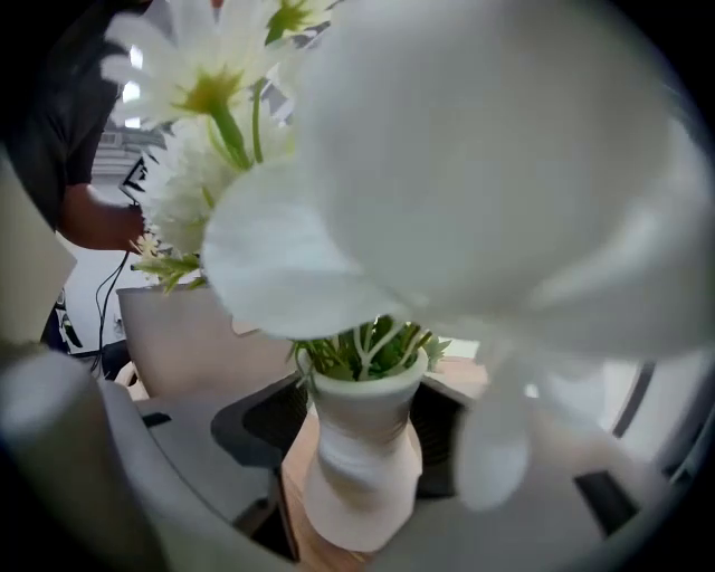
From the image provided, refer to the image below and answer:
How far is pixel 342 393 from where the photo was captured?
6.9cm

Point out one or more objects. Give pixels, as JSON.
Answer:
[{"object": "white vase", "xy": [360, 419]}]
